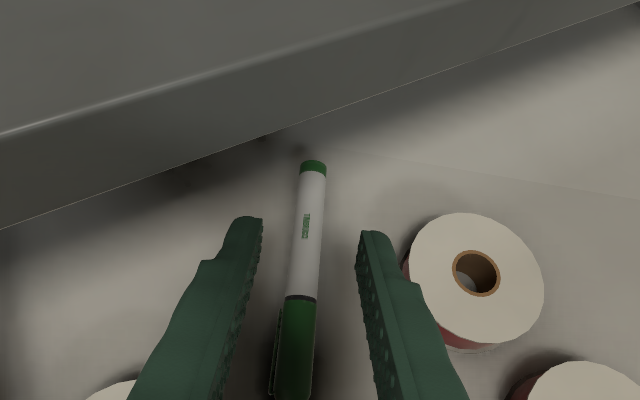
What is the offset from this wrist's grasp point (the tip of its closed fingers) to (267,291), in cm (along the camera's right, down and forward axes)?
(-2.5, 3.4, 6.9)

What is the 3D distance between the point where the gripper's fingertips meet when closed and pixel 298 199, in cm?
8.8

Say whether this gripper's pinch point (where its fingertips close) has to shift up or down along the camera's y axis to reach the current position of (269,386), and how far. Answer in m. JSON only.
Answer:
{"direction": "down", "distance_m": 0.071}

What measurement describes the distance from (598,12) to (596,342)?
0.570 feet

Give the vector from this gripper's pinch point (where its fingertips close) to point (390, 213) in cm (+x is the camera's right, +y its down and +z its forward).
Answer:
(4.8, -0.8, 10.1)

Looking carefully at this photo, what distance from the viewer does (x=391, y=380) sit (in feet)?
0.31

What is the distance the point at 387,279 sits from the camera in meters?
0.13

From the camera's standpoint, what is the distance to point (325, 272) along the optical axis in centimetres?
24.5

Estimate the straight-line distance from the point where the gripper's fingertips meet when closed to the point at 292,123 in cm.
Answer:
5.6

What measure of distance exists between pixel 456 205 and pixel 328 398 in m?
0.14

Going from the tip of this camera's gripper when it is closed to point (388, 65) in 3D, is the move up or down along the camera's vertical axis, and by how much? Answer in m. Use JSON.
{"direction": "up", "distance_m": 0.057}

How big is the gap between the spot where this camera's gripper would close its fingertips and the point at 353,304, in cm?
8.4

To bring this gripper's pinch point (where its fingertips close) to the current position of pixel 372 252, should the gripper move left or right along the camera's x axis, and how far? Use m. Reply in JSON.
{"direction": "right", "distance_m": 0.022}

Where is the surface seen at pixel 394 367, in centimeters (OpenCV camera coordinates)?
(1.7, 3.7, 9.5)

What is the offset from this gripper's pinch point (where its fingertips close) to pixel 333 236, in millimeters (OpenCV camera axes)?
(12, 5, 90)

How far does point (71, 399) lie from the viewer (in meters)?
0.20

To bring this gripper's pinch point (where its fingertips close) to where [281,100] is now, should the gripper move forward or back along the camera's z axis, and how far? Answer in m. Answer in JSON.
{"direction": "back", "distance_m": 0.050}

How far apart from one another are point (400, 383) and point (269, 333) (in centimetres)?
14.6

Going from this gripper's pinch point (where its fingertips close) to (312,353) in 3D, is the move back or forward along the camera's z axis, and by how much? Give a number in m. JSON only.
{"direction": "forward", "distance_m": 0.042}

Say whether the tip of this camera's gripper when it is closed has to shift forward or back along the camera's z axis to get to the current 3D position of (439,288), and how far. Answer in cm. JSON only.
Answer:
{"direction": "forward", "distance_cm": 5.1}
